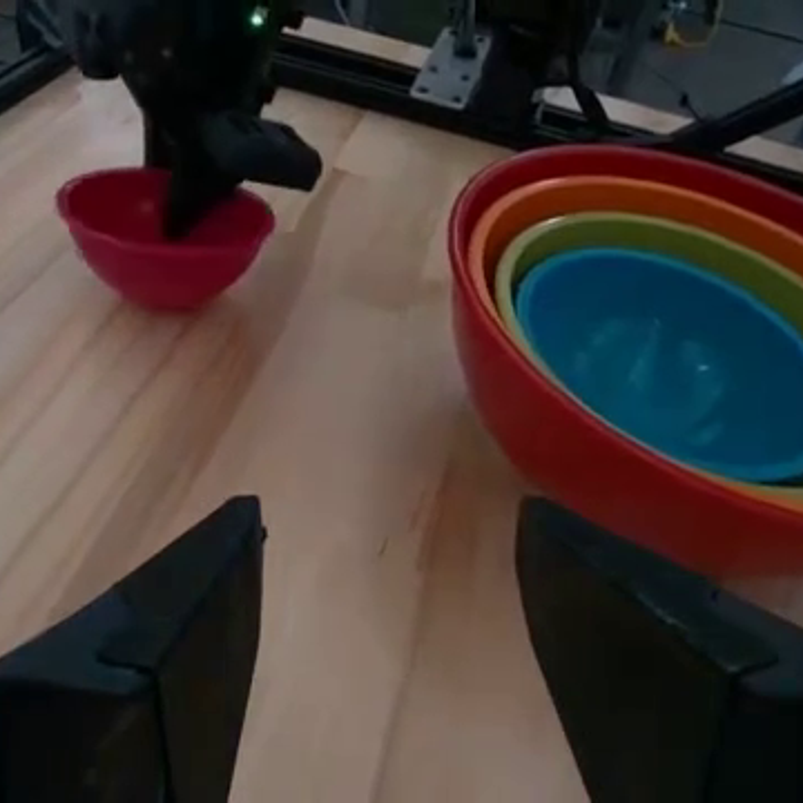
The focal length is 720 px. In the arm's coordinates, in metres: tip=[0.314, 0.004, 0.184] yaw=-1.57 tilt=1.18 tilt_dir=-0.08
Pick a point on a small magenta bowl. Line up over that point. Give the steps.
Small magenta bowl: at (161, 253)
Where the gripper would land: below the image
Error right in the image ≈ -0.079 m
Error up in the image ≈ 0.251 m
Image right, in the arm's axes = (cos(yaw), sin(yaw)) = (cos(-1.57), sin(-1.57)) = (0.001, -1.000)
Image up, in the arm's axes = (-sin(yaw), cos(yaw)) = (1.000, 0.001)
Move = error right * image right + error up * image up = -0.079 * (0.001, -1.000) + 0.251 * (1.000, 0.001) = (0.251, 0.079) m
Target = tip + move = (0.314, 0.004) + (0.251, 0.079) = (0.565, 0.083) m
Length of the move = sqrt(0.251^2 + 0.079^2) = 0.263 m
Already lined up (within 0.02 m)? 0.263 >= 0.02, so no
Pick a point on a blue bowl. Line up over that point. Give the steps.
Blue bowl: at (668, 355)
Where the gripper would land: below the image
Error right in the image ≈ 0.194 m
Error up in the image ≈ 0.239 m
Image right, in the arm's axes = (cos(yaw), sin(yaw)) = (cos(-1.57), sin(-1.57)) = (0.001, -1.000)
Image up, in the arm's axes = (-sin(yaw), cos(yaw)) = (1.000, 0.001)
Move = error right * image right + error up * image up = 0.194 * (0.001, -1.000) + 0.239 * (1.000, 0.001) = (0.239, -0.194) m
Target = tip + move = (0.314, 0.004) + (0.239, -0.194) = (0.553, -0.190) m
Length of the move = sqrt(0.239^2 + (-0.194)^2) = 0.308 m
Already lined up (within 0.02 m)? 0.308 >= 0.02, so no
